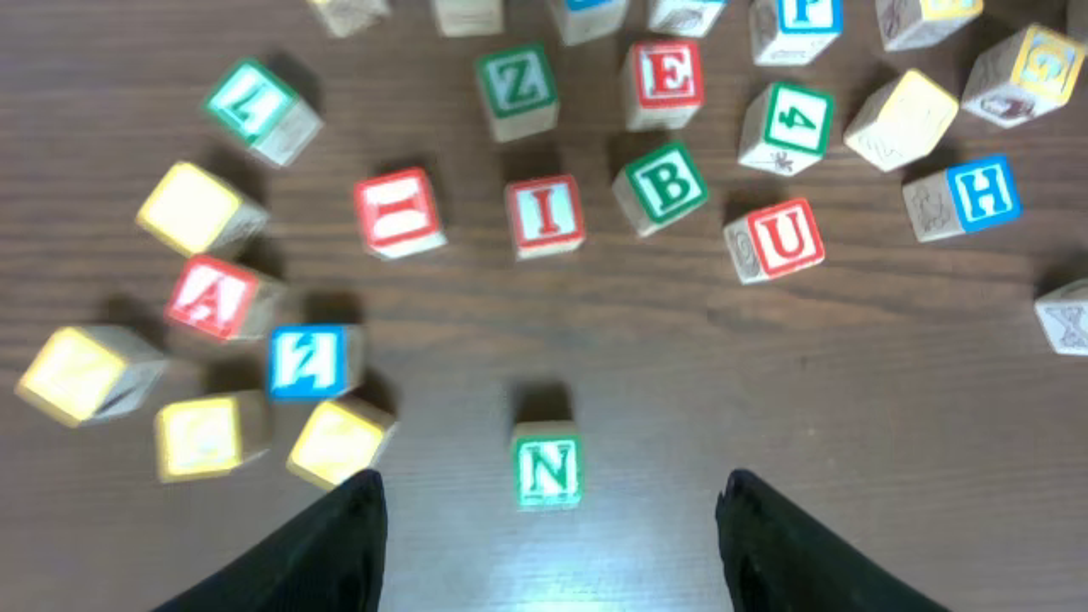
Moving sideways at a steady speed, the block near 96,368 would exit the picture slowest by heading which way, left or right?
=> Right
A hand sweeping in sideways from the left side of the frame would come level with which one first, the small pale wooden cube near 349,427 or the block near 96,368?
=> The block
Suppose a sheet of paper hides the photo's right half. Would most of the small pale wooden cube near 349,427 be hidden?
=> No
